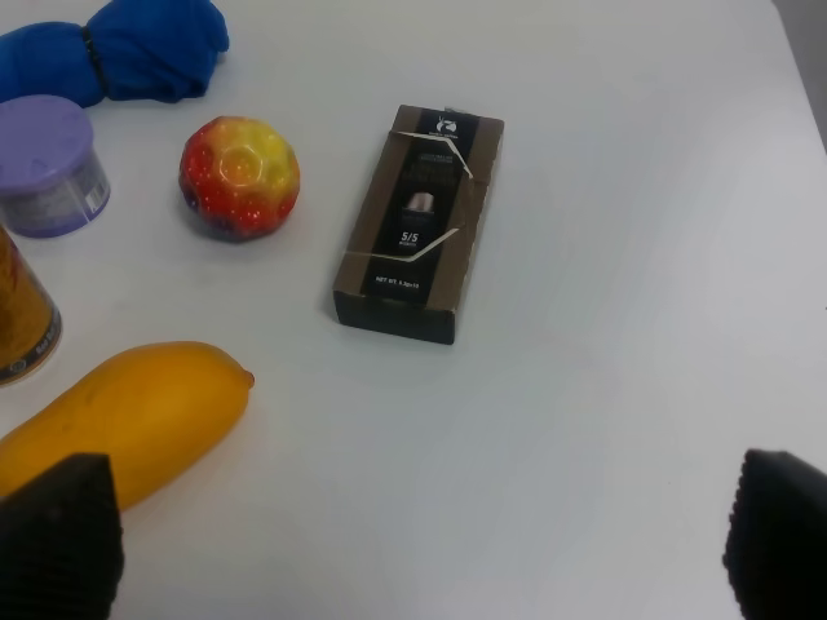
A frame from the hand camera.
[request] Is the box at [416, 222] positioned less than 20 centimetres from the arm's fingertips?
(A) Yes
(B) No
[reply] (B) No
